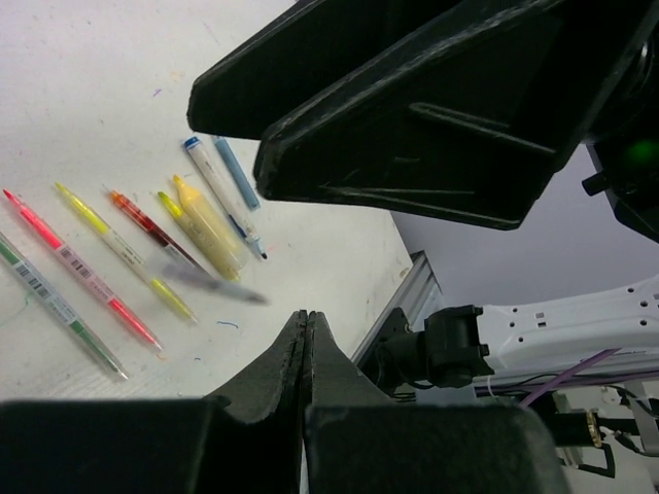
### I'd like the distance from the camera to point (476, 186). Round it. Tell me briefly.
Roughly 5 in.

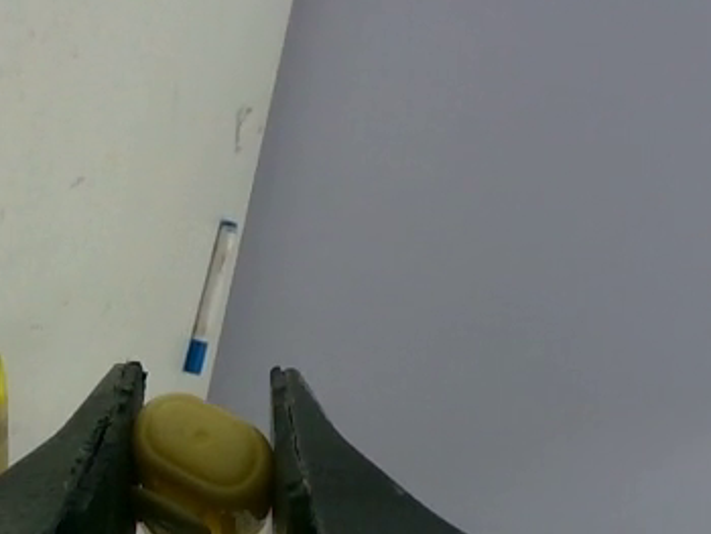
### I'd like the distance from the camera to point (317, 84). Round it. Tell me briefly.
Roughly 33 in.

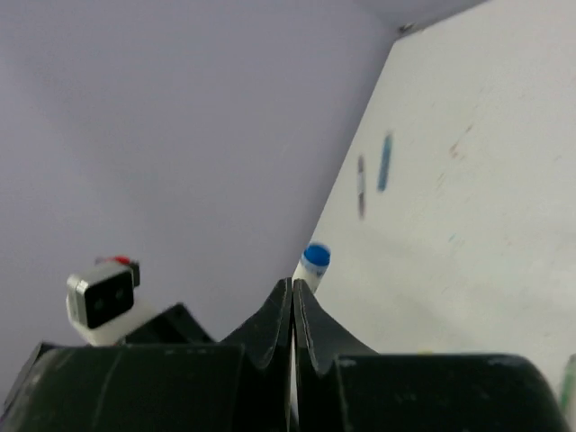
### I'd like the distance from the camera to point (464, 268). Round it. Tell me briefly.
Roughly 15 in.

